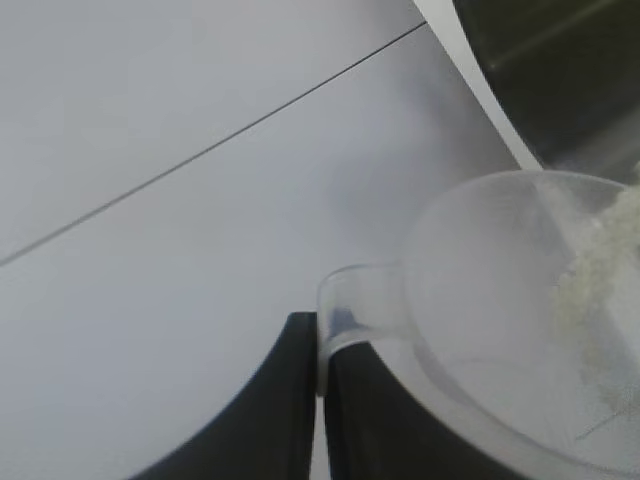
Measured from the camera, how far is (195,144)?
44.6 cm

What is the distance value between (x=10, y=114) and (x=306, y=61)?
253 millimetres

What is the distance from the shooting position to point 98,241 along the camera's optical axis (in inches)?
16.46

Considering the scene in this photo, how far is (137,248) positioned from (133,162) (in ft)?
0.244

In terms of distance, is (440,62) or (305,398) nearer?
(305,398)

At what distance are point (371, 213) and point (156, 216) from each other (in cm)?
18.1

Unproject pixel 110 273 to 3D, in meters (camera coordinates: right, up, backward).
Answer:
(-0.172, -0.037, -0.413)

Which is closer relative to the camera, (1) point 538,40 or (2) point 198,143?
(1) point 538,40

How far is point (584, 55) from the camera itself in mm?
191

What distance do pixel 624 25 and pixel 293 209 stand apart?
0.293 meters

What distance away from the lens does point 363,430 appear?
0.073m

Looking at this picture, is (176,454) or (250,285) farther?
(250,285)

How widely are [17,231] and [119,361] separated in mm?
133

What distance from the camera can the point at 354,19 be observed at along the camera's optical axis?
0.486 m

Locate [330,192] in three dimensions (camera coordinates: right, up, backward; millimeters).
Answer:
(3, 30, -449)

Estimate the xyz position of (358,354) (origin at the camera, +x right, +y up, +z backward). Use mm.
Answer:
(6, -24, -98)

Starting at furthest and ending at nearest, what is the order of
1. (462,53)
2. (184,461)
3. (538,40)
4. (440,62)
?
(440,62), (462,53), (538,40), (184,461)

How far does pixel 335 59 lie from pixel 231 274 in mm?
218

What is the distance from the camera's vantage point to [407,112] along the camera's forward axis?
0.472 meters

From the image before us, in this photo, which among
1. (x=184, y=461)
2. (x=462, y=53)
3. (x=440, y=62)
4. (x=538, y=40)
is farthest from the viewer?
(x=440, y=62)

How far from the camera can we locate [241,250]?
16.89 inches

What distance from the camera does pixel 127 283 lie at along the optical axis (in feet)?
1.355

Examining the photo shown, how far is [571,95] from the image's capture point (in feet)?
0.630
